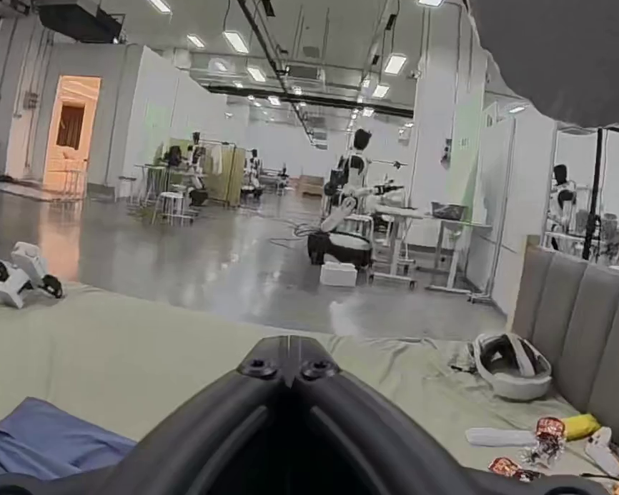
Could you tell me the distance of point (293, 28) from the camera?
25.235 ft

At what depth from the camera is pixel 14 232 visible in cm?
354.6

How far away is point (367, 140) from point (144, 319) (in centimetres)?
385.3

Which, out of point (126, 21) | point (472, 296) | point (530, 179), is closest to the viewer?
point (530, 179)

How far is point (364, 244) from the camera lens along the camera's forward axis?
4502 mm

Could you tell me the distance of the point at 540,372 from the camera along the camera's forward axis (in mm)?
938

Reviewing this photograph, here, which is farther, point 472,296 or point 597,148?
point 472,296

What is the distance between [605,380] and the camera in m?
0.759

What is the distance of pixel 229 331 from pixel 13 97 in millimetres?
7715

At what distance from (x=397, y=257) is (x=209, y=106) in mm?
5233

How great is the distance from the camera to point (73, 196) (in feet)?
20.570

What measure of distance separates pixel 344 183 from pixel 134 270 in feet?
7.960

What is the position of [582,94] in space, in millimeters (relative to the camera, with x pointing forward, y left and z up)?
(1079, -911, 458)

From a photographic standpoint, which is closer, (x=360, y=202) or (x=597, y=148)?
(x=597, y=148)

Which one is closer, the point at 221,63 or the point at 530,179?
the point at 530,179

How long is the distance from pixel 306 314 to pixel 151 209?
14.452 feet

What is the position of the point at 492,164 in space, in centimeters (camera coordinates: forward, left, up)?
(392.9, -192.9, 80.7)

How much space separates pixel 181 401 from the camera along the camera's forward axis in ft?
2.529

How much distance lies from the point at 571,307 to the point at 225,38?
8.274 m

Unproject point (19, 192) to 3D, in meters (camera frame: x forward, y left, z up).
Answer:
(5.711, 4.906, 0.747)

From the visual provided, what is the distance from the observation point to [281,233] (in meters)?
6.241

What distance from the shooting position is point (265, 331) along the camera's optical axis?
4.057 feet

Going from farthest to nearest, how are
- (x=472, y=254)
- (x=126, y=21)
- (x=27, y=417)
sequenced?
(x=126, y=21)
(x=472, y=254)
(x=27, y=417)
